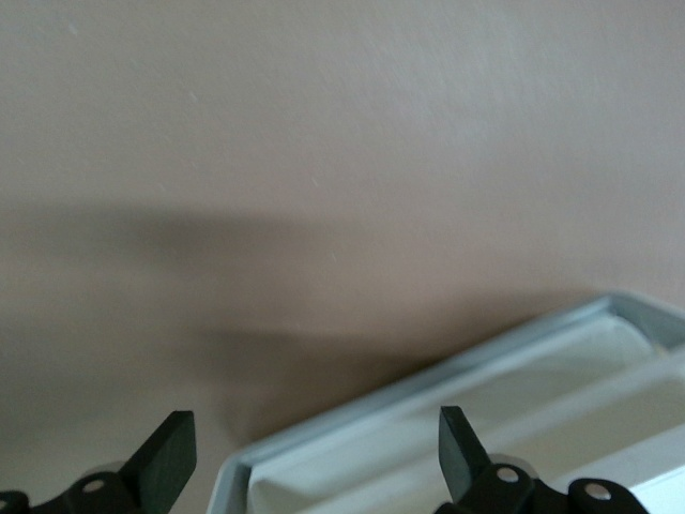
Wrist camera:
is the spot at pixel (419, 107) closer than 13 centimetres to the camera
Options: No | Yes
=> No
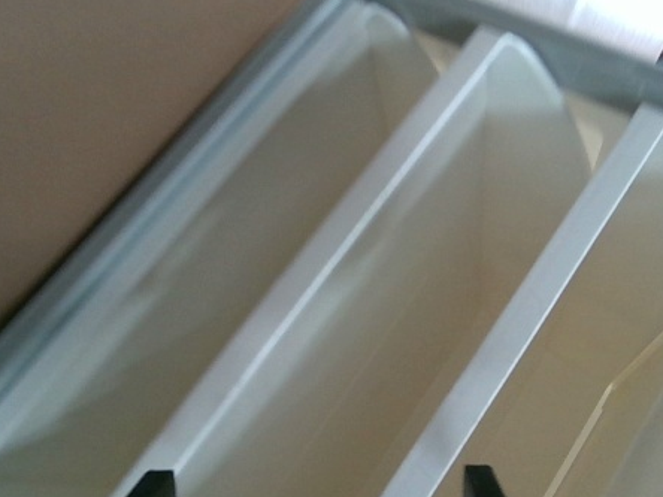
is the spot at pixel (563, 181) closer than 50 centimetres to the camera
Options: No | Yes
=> Yes
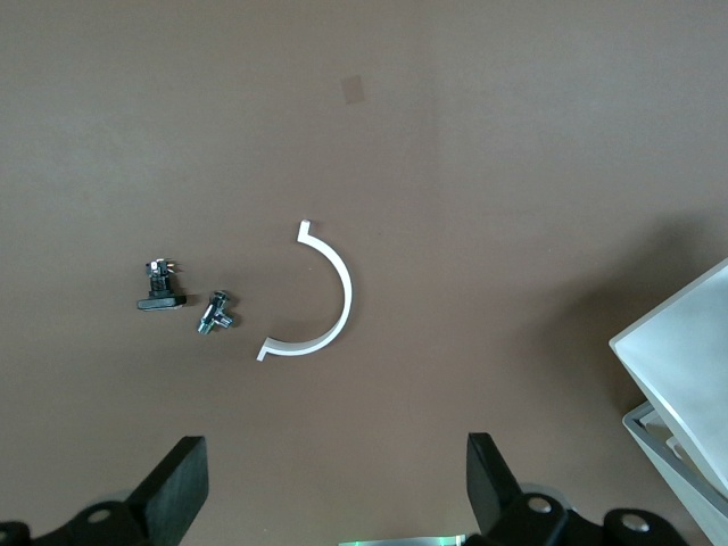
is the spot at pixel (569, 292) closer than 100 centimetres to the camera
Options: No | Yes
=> Yes
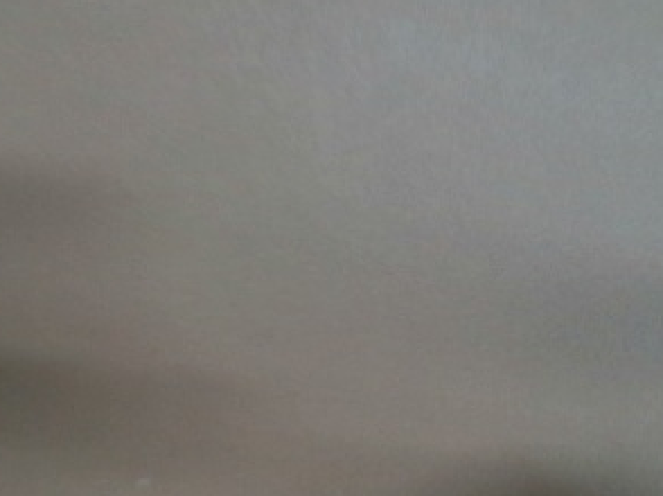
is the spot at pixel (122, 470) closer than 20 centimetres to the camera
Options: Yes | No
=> No
